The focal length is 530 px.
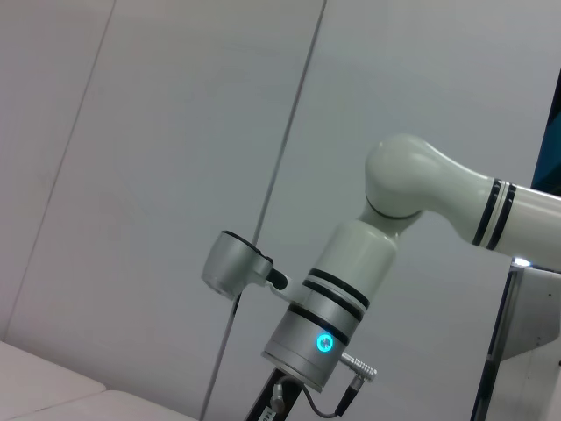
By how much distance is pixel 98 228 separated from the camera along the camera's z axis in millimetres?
932

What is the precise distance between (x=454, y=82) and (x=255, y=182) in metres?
0.35

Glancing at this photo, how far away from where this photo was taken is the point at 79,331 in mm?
913

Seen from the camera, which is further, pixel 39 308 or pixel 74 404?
pixel 39 308

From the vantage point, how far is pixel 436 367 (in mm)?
791

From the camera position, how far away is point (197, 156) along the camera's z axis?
0.91 metres

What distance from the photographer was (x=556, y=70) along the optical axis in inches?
31.87

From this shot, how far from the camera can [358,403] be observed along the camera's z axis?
80.3 cm

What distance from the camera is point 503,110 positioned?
0.81 meters

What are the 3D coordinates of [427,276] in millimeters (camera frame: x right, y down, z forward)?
(230, 94, 808)

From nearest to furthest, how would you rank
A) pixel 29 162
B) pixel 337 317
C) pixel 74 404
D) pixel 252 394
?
1. pixel 337 317
2. pixel 74 404
3. pixel 252 394
4. pixel 29 162

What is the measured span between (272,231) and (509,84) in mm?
427

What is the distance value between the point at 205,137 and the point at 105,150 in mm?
186

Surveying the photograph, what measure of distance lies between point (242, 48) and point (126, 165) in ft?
0.93

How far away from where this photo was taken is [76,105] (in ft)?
3.20

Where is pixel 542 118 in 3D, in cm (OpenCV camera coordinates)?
(39.8, -14.2, 80.3)

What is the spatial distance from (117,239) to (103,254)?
0.120ft

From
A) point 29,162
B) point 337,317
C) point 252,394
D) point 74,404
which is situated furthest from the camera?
point 29,162

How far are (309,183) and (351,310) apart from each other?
38.6 centimetres

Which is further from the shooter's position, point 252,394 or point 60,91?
point 60,91

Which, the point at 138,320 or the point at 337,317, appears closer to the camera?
the point at 337,317

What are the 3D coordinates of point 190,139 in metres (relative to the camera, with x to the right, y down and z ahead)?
(-0.144, -0.129, 0.916)

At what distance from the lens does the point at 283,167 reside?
34.38 inches
